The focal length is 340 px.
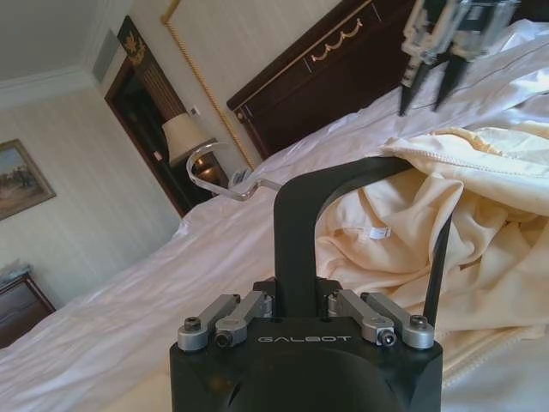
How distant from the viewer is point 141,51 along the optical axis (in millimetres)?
2921

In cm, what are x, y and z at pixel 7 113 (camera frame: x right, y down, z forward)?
(-251.5, -89.6, 313.1)

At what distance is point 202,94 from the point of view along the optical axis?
2750 millimetres

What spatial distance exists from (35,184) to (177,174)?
134.3 cm

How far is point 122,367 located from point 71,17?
337.4 cm

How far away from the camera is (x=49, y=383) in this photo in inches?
21.39

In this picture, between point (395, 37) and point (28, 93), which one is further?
point (28, 93)

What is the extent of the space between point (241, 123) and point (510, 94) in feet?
6.95

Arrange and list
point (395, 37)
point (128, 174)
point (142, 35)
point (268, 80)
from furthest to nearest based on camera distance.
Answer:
point (128, 174) > point (142, 35) > point (268, 80) > point (395, 37)

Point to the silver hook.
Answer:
(229, 193)

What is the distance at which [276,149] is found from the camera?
8.086ft

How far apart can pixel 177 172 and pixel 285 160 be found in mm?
2293

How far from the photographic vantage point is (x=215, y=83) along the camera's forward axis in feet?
8.49

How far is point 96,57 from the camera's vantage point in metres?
3.39

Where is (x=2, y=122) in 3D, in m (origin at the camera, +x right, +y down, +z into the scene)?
(-2.530, -0.806, 3.092)

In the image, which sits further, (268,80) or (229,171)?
(229,171)

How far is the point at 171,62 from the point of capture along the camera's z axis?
277.7 centimetres

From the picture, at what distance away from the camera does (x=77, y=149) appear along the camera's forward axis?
3.45 meters
